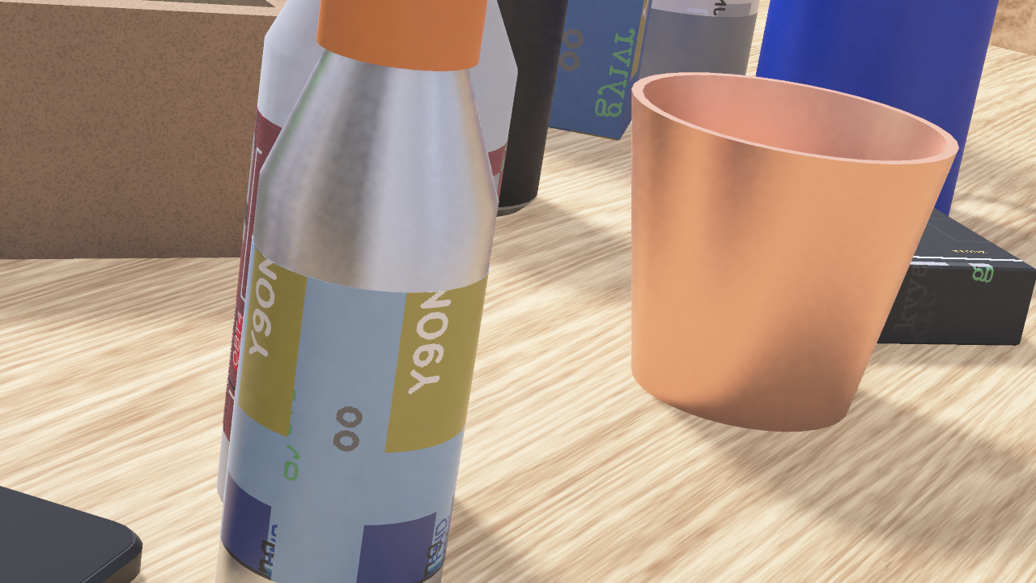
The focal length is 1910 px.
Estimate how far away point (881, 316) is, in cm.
51.1
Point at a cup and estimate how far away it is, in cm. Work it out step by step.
Location: (770, 241)
Endpoints: (631, 229), (903, 280)
Span in pixels = sqrt((903 - 631)^2 + (280 - 229)^2) = 277 px
True span ≈ 7.3 cm
Depth = focal length * true span / span in pixels = 1910 * 7.3 / 277 = 50.3 cm
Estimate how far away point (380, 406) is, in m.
0.348
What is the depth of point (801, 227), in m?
0.482
